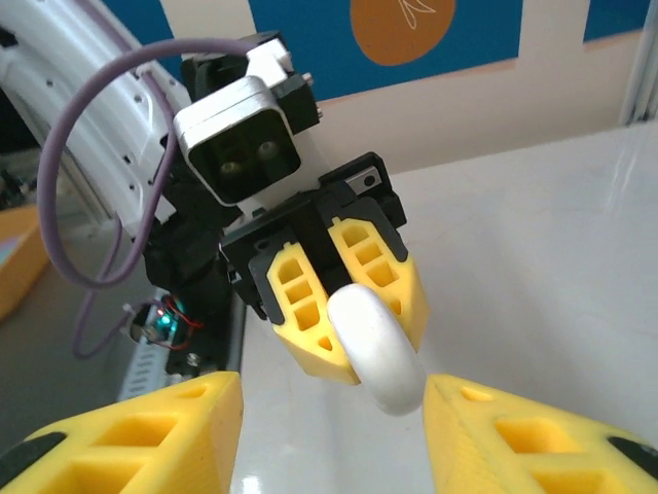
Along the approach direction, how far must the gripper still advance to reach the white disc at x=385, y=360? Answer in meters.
Approximately 0.027 m.

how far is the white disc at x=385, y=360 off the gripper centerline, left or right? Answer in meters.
Right: 0.016 m.

